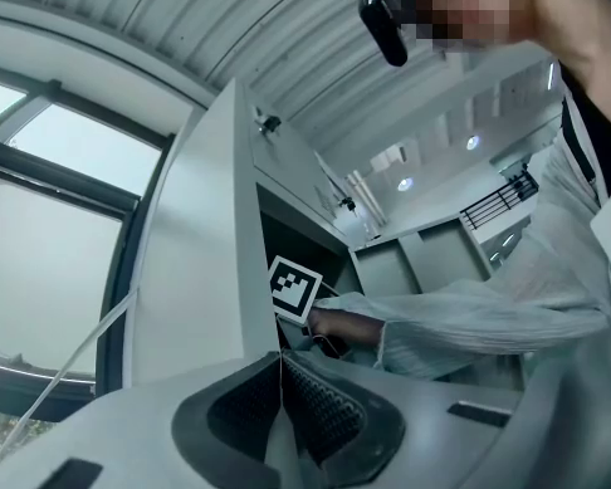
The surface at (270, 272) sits 22.1 cm from the camera.
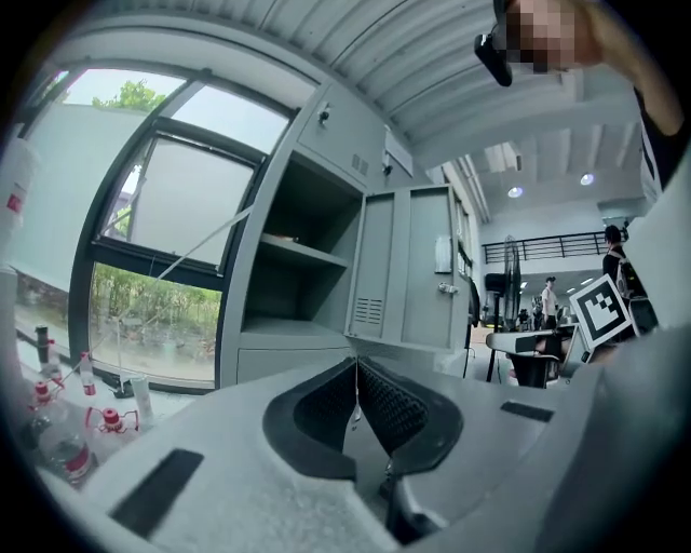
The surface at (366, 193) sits 47.1 cm from the camera.
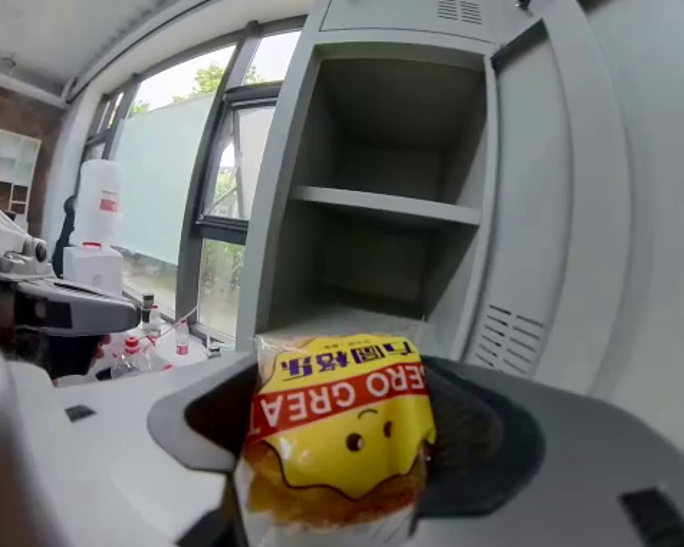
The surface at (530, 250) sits 15.7 cm from the camera.
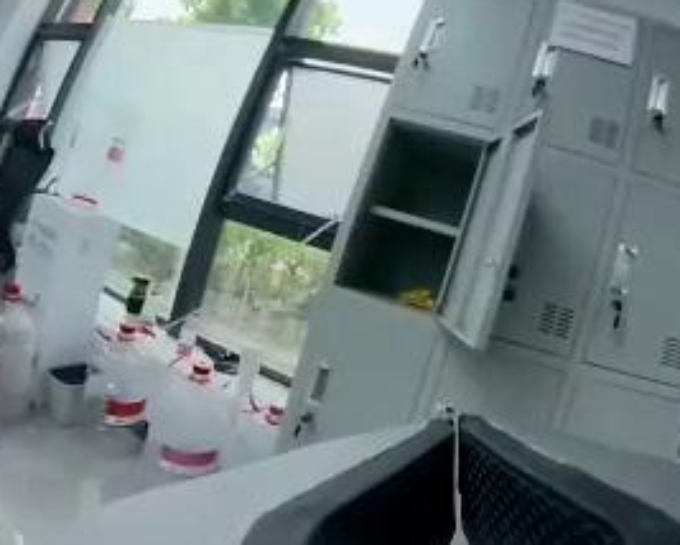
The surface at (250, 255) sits 187.0 cm from the camera.
